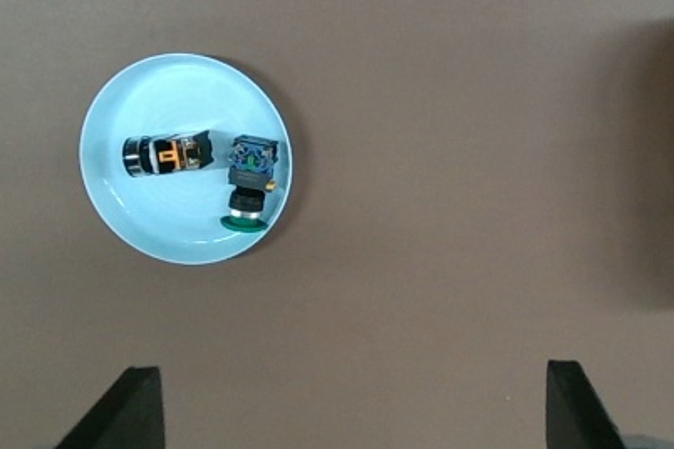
end effector aim correction toward the orange switch (meters; use signs: + is right and up) = (-0.182, 0.010)
the orange switch forward offset from fingertips along the tool axis (meters) = 0.377
